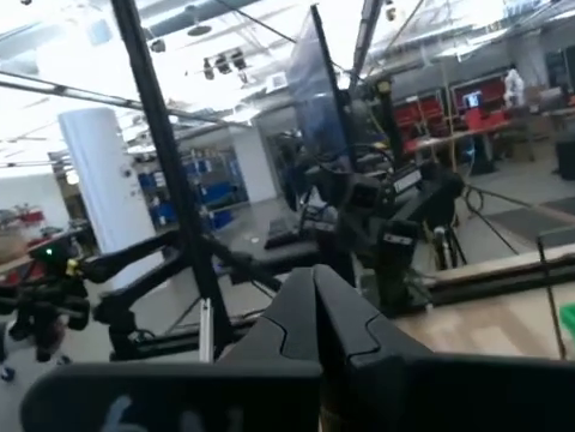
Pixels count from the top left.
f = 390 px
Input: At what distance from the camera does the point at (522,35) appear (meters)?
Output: 4.577 meters
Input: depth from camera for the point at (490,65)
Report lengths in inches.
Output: 183.6 inches
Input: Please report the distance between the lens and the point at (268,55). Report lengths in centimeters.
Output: 478.4 centimeters
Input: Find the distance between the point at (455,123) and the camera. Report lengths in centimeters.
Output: 482.1 centimeters
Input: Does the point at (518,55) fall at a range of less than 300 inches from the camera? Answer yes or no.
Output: Yes
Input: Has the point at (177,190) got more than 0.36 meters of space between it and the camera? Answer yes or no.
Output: Yes
